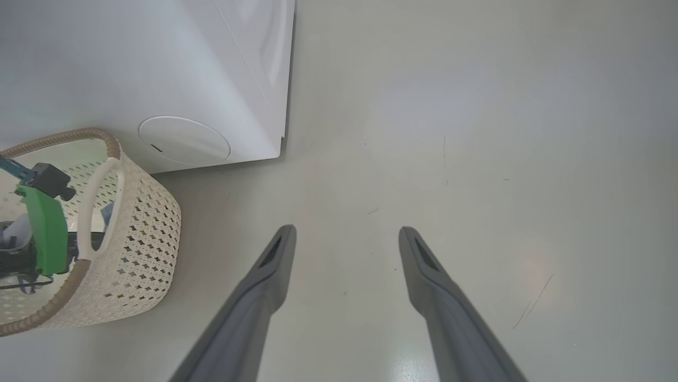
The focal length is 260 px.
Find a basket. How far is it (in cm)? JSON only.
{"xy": [114, 285], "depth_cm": 25.5}
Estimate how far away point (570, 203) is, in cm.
29.4
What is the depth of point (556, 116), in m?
0.35
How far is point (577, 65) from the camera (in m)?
0.38
